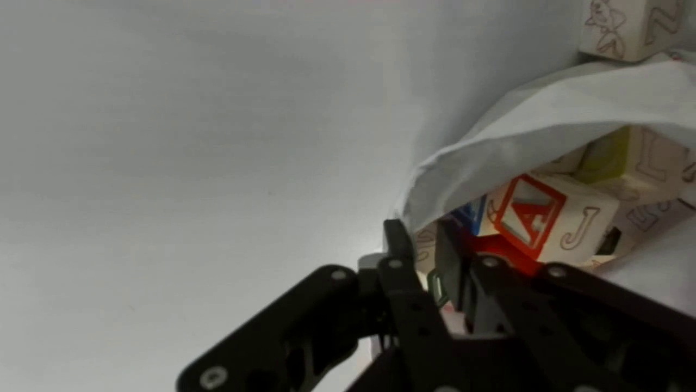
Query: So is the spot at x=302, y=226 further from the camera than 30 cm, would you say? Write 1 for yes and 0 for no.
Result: 0
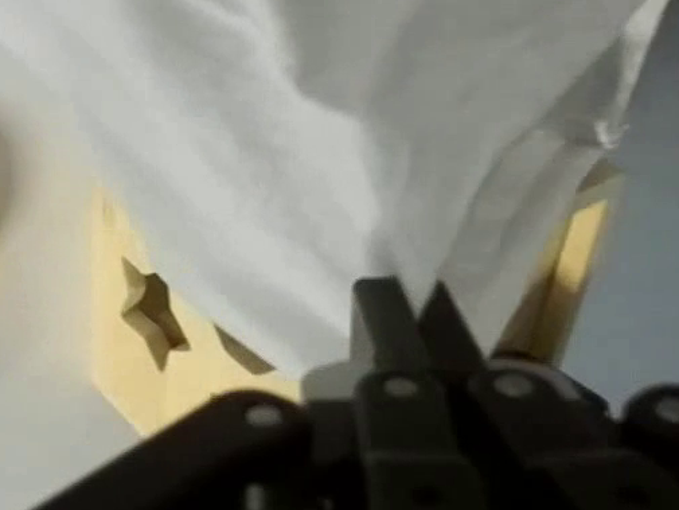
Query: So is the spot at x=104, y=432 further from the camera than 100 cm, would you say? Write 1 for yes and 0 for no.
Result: 0
